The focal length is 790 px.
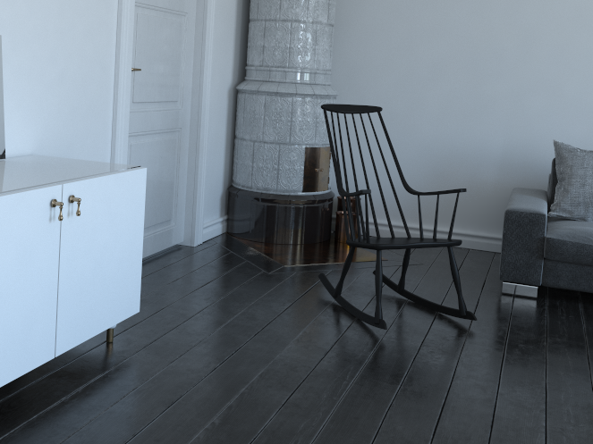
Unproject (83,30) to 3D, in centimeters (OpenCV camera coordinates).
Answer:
(-101, -90, 363)

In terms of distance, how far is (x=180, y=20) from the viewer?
469 cm

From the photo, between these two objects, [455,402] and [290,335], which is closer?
[455,402]

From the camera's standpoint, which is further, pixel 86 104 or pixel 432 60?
pixel 432 60

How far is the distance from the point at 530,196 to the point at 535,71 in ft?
3.17

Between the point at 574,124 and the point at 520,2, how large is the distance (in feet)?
2.97

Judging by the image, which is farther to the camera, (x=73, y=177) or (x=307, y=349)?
(x=73, y=177)

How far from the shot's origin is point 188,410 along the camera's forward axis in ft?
9.04

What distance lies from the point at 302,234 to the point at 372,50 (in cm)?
144

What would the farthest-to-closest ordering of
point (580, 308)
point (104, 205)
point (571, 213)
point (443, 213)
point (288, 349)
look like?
1. point (443, 213)
2. point (571, 213)
3. point (580, 308)
4. point (288, 349)
5. point (104, 205)

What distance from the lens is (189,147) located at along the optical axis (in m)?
5.03

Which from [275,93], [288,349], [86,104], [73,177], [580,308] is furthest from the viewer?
[73,177]

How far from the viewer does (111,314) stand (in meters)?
3.13

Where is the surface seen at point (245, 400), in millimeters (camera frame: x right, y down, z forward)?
(-181, 623, 2863)

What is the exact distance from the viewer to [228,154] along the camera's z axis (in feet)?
18.2

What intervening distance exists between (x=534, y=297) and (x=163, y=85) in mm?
2428

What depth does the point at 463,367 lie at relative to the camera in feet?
11.0

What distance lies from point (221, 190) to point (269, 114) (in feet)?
2.18

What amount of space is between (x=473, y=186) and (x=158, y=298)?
2.60 meters

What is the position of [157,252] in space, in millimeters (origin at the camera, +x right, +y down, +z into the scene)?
(-859, 186, 4914)

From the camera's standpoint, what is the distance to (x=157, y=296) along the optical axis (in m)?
4.01

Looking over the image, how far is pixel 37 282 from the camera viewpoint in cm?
263

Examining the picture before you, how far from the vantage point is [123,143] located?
4.08 metres
